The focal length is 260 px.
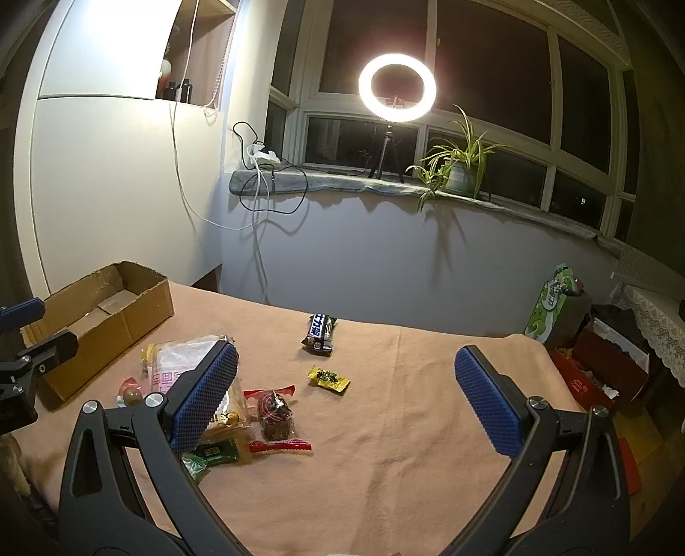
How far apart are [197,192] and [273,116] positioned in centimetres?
75.3

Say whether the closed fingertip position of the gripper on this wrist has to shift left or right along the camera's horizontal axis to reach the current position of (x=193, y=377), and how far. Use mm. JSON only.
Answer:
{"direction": "left", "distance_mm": 54}

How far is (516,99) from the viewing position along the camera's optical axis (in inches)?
42.73

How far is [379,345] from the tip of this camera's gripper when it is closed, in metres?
0.25

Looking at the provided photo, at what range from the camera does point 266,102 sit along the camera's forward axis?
2.946 ft

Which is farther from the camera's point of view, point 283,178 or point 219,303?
point 283,178

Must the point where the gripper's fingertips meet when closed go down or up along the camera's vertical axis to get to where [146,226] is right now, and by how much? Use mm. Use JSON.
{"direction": "up", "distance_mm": 137}

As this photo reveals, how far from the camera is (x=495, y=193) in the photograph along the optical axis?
133.3cm

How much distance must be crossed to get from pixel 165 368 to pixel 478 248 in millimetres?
808

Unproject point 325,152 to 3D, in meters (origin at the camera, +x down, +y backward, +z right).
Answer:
(-0.685, -1.427, -0.099)

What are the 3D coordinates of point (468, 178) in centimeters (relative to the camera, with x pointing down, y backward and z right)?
(-26.2, -66.2, 36.0)

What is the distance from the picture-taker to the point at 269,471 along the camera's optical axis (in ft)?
0.57

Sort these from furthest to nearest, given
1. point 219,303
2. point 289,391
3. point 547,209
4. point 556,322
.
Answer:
point 547,209
point 556,322
point 219,303
point 289,391

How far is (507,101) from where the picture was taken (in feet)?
3.62

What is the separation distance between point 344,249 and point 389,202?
19.7cm

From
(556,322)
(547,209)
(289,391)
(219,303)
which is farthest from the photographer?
(547,209)

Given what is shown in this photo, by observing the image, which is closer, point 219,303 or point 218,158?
point 219,303

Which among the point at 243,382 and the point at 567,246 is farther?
the point at 567,246

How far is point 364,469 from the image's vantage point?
0.615ft

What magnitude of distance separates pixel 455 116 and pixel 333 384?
148.6 centimetres

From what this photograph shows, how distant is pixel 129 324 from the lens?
10.33 inches

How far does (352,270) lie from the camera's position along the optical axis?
2.650 ft

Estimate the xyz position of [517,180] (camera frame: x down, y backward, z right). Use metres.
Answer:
(-0.544, -1.285, 1.070)

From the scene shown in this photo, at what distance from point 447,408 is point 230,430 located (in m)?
0.23

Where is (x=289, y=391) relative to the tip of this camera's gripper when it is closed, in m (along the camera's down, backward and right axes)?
(0.094, -0.126, -0.058)

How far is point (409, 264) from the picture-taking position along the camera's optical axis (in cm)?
77.9

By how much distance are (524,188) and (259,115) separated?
1522mm
